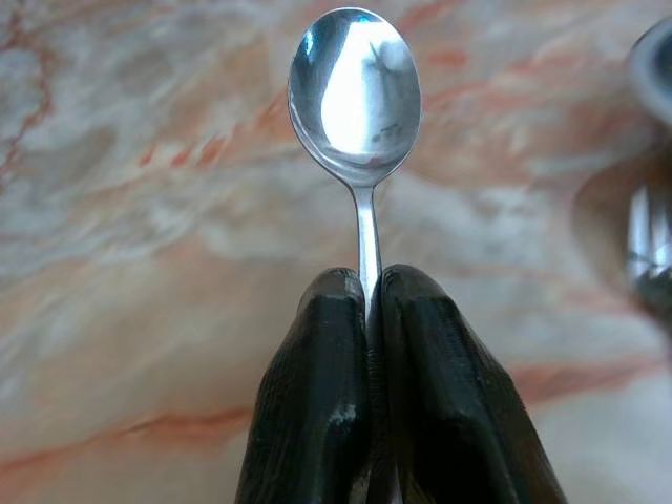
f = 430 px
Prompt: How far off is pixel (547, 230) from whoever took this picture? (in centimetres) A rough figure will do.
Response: 16 centimetres

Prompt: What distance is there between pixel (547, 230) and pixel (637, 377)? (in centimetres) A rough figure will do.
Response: 6 centimetres

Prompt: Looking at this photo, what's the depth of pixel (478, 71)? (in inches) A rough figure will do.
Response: 10 inches

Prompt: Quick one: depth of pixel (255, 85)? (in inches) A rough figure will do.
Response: 12 inches

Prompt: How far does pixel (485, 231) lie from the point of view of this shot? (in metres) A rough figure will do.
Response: 0.17 metres

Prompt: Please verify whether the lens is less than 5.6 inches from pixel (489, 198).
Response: no

